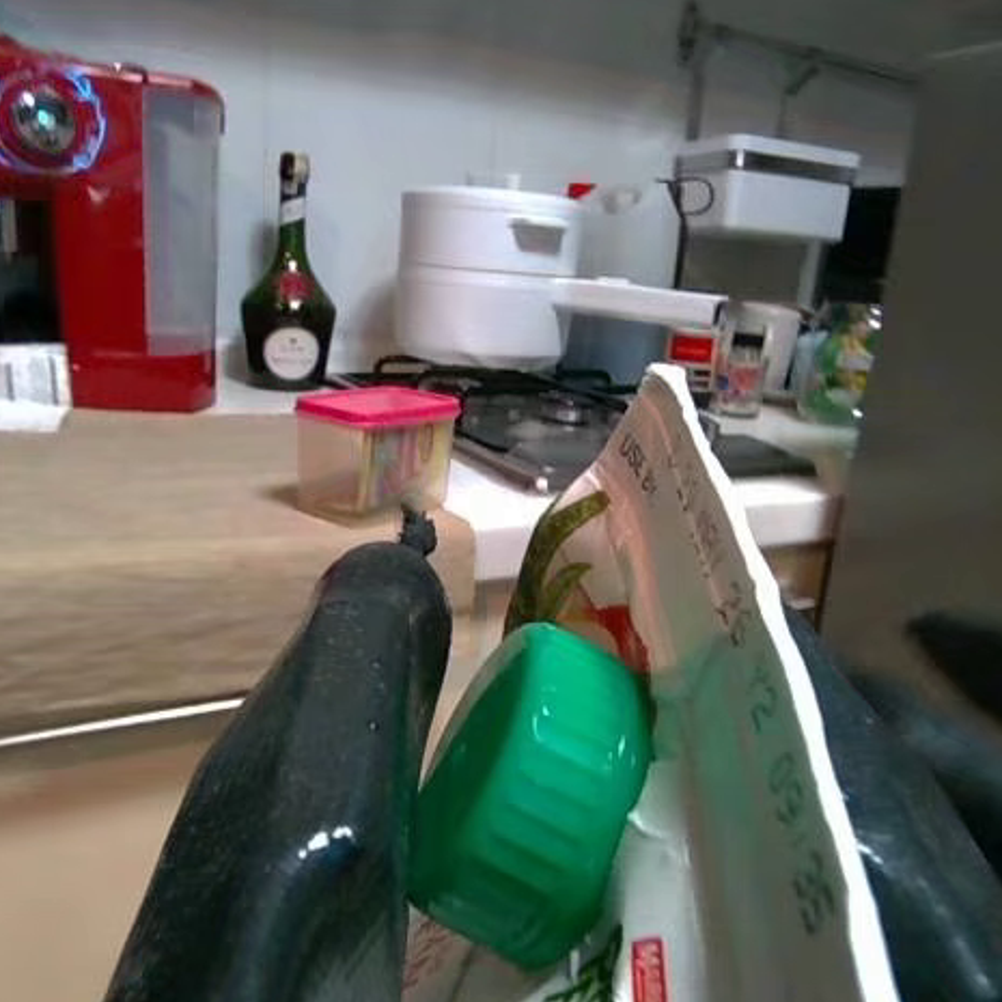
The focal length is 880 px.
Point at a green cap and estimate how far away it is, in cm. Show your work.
Location: (529, 789)
Edge pixels: (472, 943), (596, 647)
Size in the image = sqrt((596 - 472)^2 + (943 - 647)^2) = 321 px
Real size: about 3.1 cm
Distance from the camera = focal length * real size / size in the image = 880 * 3.1 / 321 = 8.5 cm
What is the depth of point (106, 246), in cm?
69.5
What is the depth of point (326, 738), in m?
0.06
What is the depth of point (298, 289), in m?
0.88
